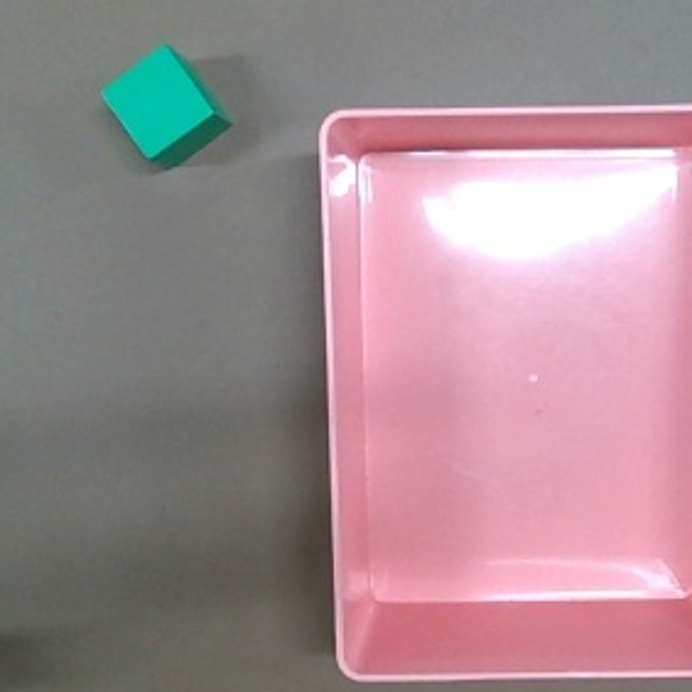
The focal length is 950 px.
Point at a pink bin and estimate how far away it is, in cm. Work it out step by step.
Position in the image: (541, 641)
Endpoints: (545, 108), (552, 677)
Apparent size = sqrt((552 - 545)^2 + (677 - 108)^2) = 569 px
Real size ≈ 32.7 cm
Distance = focal length * real size / apparent size = 950 * 32.7 / 569 = 54.6 cm
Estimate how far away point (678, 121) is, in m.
0.535
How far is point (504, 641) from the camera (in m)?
0.591
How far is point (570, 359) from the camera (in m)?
0.623
